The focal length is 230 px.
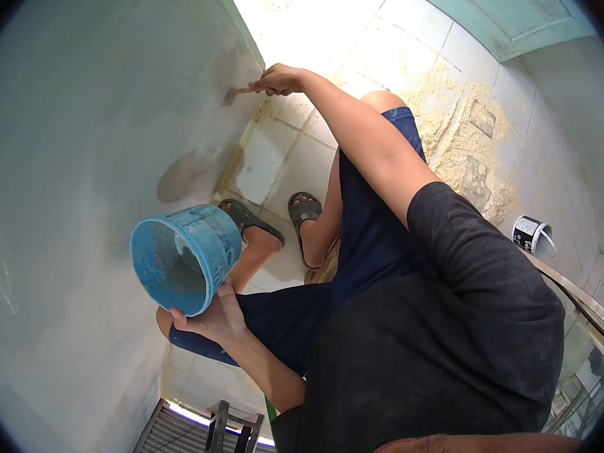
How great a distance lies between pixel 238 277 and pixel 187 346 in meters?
0.25

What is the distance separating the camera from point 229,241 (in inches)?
13.07

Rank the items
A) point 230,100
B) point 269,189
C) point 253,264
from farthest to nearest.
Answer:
point 269,189 > point 253,264 > point 230,100

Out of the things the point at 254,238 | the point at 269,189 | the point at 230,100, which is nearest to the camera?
the point at 230,100

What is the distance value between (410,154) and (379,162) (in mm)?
47

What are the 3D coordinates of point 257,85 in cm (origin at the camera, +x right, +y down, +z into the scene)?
(-9.9, -32.0, 45.1)

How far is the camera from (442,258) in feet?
0.68

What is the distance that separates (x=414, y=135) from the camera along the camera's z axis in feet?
1.17

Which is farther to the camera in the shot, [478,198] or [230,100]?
[478,198]

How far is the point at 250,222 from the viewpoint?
78.3 centimetres

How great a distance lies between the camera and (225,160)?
751 mm

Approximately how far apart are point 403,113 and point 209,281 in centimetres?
39.9

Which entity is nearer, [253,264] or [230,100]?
[230,100]

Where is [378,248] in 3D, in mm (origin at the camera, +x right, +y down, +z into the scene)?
(137, 39, 399)

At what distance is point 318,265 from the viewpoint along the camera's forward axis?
26.17 inches

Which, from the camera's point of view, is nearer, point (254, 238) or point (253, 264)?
point (253, 264)

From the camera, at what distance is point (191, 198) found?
2.060 ft

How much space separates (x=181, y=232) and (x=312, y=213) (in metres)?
0.53

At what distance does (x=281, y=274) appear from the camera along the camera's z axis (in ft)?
2.92

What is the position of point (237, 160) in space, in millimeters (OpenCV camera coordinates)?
(-230, -238, 792)

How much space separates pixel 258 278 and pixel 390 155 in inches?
29.39

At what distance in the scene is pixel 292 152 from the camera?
2.527 feet

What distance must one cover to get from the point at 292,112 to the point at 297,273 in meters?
0.59
